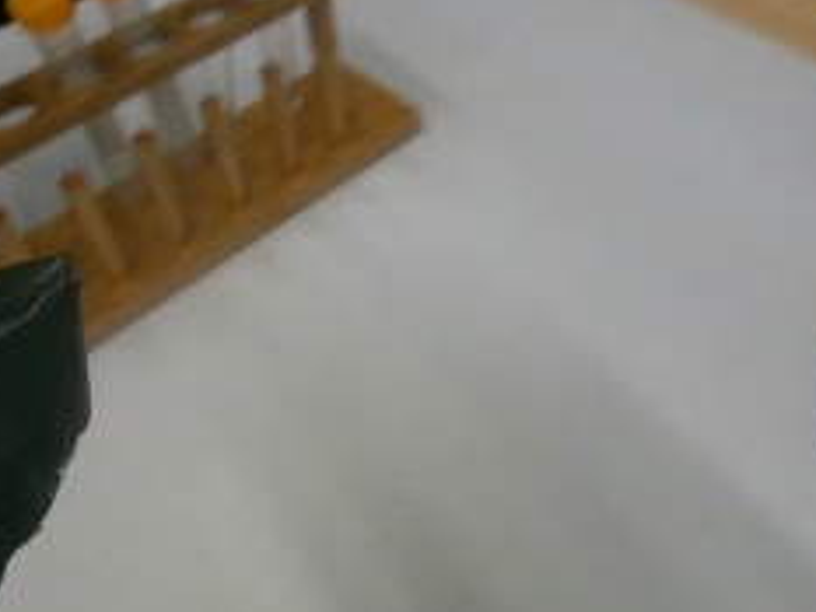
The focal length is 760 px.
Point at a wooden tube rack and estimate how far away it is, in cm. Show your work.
Location: (278, 148)
Edge pixels: (84, 88), (180, 286)
Span in pixels = sqrt((180 - 84)^2 + (286 - 88)^2) = 220 px
Actual span ≈ 9.0 cm
Depth = focal length * actual span / span in pixels = 760 * 9.0 / 220 = 31.1 cm
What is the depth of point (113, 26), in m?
0.293
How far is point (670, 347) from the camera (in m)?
0.291
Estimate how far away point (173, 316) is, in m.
0.321
